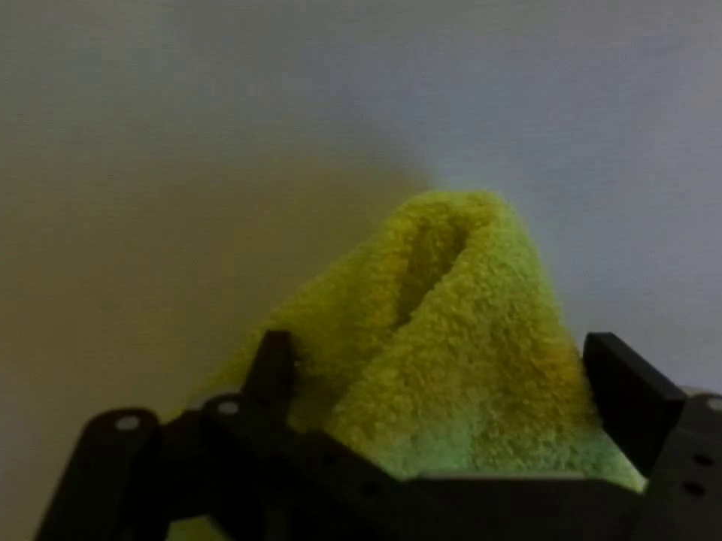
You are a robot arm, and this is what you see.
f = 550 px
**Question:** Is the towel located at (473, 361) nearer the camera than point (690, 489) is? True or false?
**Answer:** False

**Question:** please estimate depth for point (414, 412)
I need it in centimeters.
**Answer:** About 13.7cm

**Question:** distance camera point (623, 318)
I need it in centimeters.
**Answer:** About 19.2cm

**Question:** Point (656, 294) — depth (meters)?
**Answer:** About 0.193m

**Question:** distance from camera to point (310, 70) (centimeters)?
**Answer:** About 16.9cm

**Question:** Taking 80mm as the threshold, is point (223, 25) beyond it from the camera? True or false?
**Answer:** True

